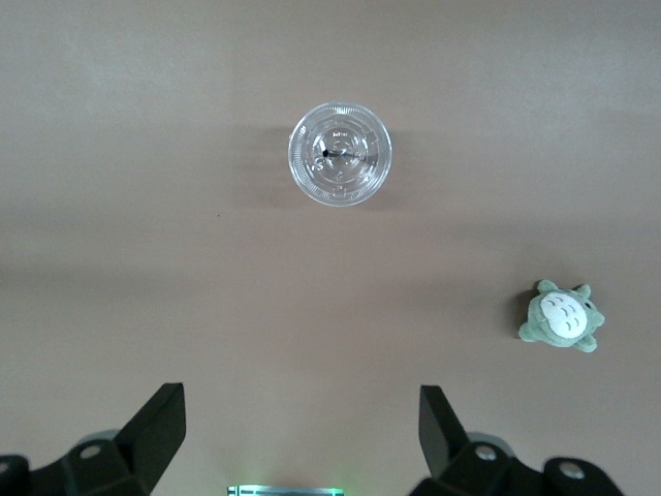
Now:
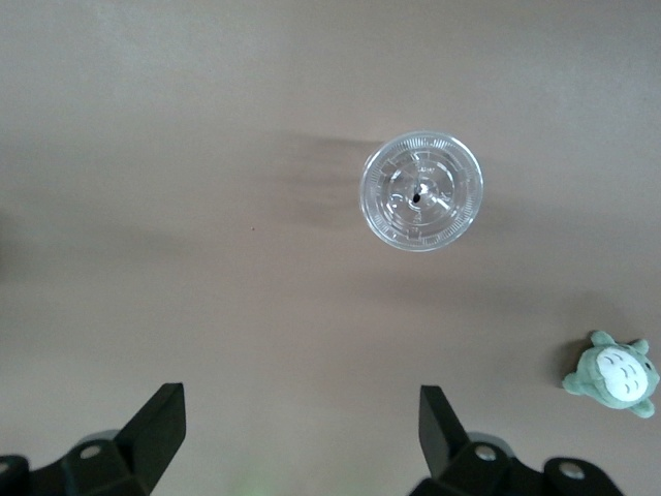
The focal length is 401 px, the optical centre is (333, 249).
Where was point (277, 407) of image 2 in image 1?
[259, 381]
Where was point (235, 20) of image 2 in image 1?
[183, 34]
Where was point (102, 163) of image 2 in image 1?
[82, 169]
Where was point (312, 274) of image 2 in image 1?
[275, 251]
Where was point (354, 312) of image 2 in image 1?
[318, 283]
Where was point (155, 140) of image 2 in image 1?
[125, 144]
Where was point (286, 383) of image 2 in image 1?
[265, 357]
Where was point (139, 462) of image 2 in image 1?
on the gripper
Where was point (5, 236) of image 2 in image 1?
[2, 242]
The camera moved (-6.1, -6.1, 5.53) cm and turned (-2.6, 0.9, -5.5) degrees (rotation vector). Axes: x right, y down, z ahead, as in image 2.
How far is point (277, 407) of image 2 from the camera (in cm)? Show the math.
Same point in image 1: (259, 381)
Lens distortion: small
With the camera's turn undone = (259, 381) rotated by (2.6, -0.9, 5.5) degrees = (242, 354)
Disparity in y = 354 - 407 = -53 px
Pixels from centre = 354 - 249 = 105 px
Depth = (focal length · move down - pixels from centre · move ahead) / disparity = (401 · (-6.1) - 105 · 5.53) / (-53) = (-2446.1 - 580.65) / (-53) = -3026.75 / (-53) = 57.1 cm
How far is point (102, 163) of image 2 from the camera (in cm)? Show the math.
Same point in image 1: (82, 169)
Lens distortion: small
With the camera's turn undone = (82, 169) rotated by (2.6, -0.9, 5.5) degrees = (80, 124)
Disparity in y = 124 - 163 = -39 px
Pixels from centre = 124 - 249 = -125 px
Depth = (focal length · move down - pixels from centre · move ahead) / disparity = (401 · (-6.1) - (-125) · 5.53) / (-39) = (-2446.1 - (-691.25)) / (-39) = -1754.85 / (-39) = 45.0 cm
